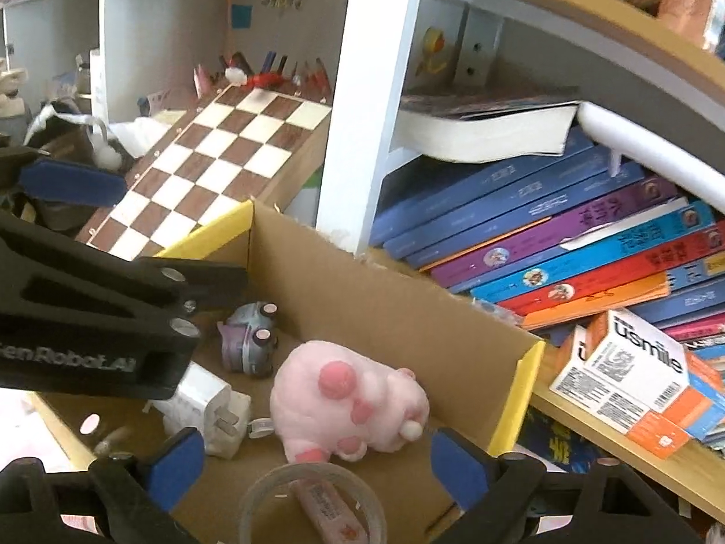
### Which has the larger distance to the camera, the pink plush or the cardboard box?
The cardboard box.

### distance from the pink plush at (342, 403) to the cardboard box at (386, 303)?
82 mm.

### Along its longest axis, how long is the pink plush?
107 mm.

